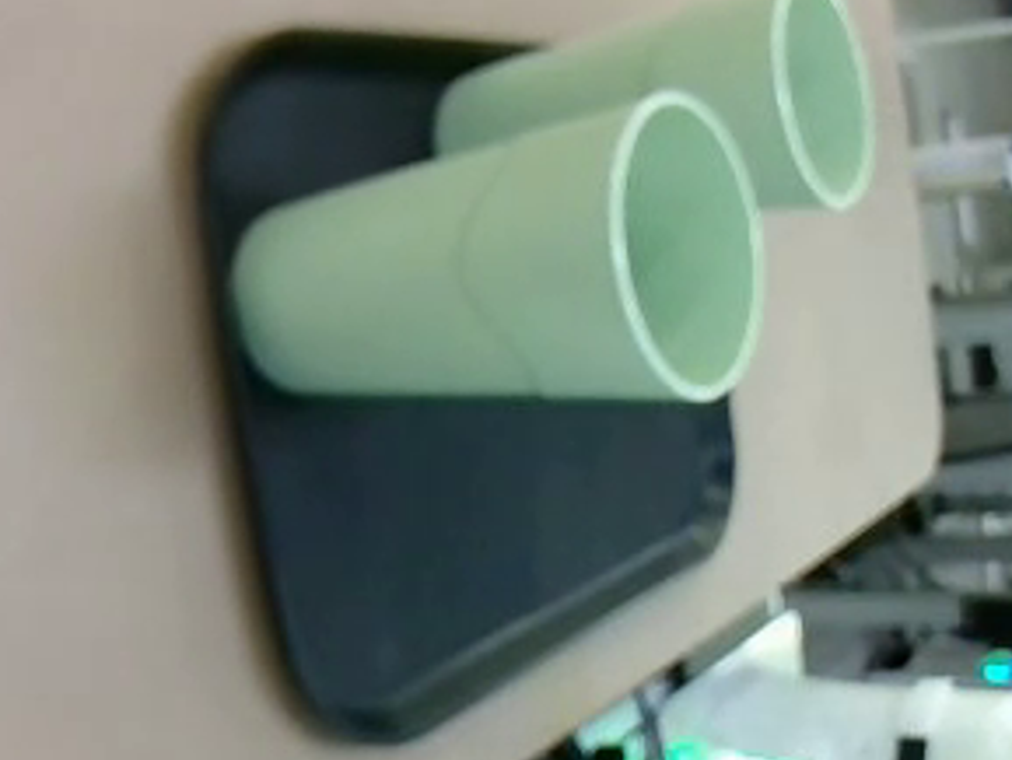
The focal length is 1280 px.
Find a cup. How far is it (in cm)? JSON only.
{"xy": [772, 57], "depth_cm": 40.2}
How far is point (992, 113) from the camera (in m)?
3.262
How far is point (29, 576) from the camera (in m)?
0.349
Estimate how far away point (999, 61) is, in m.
3.216
